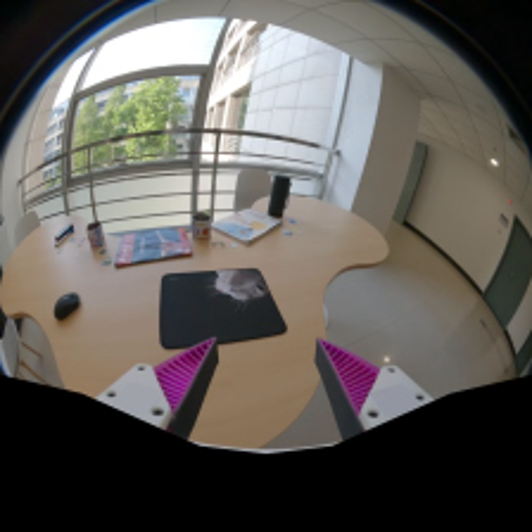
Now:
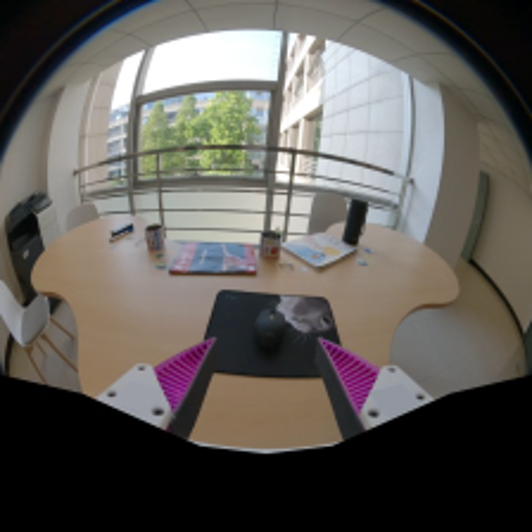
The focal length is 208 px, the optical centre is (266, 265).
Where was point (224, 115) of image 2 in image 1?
[151, 98]
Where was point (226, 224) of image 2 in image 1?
[155, 209]
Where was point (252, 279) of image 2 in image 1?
[190, 259]
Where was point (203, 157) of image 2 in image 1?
[129, 144]
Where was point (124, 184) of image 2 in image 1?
[59, 184]
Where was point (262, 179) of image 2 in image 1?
[187, 160]
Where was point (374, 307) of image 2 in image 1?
[302, 272]
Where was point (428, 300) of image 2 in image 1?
[355, 261]
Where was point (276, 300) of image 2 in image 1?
[214, 276]
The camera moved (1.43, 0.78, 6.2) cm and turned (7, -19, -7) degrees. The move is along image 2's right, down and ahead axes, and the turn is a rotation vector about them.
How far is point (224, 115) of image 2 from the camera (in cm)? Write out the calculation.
In image 1: (151, 98)
Lens distortion: too large to triangulate
Depth by eye: about 155.3 cm
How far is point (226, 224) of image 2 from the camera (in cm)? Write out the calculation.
In image 1: (155, 209)
Lens distortion: too large to triangulate
Depth by eye: about 209.0 cm
